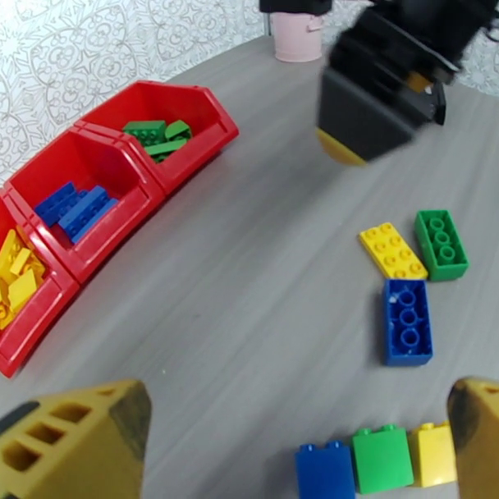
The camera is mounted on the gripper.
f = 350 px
If an object at the centre and the blue brick located at (78, 217) were listed from right to left, would the blue brick located at (78, 217) be listed after or before the centre object? after
To drag the blue lego located at (409, 341) toward the centre of the photo, which way should it be pulled, right or left? left
If the blue brick located at (78, 217) were pushed toward the right edge of the photo, would it get horizontally farther from the blue lego located at (409, 341)? no
